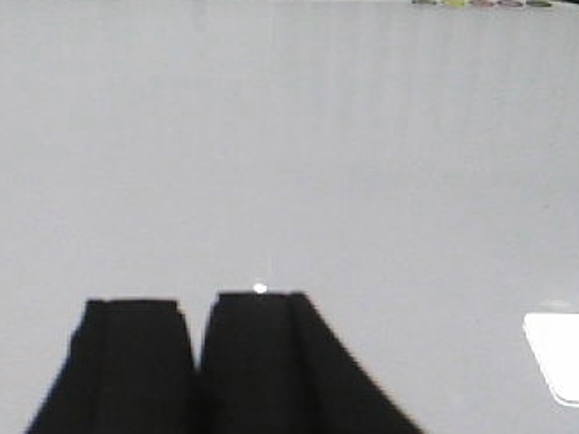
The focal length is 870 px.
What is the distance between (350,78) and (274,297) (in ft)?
1.973

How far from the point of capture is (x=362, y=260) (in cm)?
48.0

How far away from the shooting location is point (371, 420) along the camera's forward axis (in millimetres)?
91

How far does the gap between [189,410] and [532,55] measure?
28.47 inches

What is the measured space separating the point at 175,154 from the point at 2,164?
0.114 metres

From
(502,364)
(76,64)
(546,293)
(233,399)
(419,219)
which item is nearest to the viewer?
(233,399)

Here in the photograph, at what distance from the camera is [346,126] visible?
24.76 inches

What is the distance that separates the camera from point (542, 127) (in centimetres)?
64.4

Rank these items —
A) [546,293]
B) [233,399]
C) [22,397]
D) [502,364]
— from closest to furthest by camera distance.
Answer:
[233,399] < [22,397] < [502,364] < [546,293]

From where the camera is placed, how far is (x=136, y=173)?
548 mm

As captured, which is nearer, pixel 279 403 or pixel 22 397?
pixel 279 403

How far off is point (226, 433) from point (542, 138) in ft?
1.869

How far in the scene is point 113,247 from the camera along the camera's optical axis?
47.3 cm

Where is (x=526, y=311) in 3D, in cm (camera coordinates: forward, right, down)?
(45.2, 11.4, 4.4)

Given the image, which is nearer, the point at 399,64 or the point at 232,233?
the point at 232,233

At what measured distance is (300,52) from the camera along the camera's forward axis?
2.473 feet

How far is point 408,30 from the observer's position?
814mm

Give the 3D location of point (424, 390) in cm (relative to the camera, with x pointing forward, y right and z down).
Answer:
(39.6, 5.7, 7.3)

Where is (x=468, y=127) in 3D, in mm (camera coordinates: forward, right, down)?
(637, 126, -64)

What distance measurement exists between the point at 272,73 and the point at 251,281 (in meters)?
0.294

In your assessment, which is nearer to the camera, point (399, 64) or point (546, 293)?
point (546, 293)

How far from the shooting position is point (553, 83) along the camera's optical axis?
0.714m
